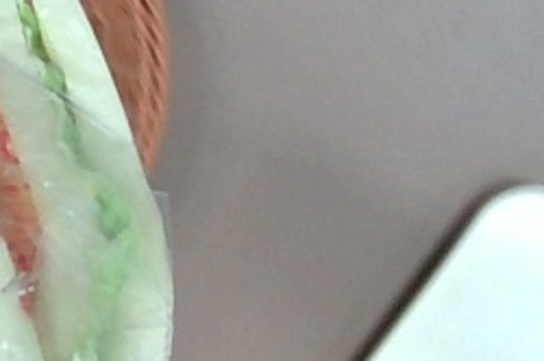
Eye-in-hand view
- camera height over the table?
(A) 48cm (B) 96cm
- A
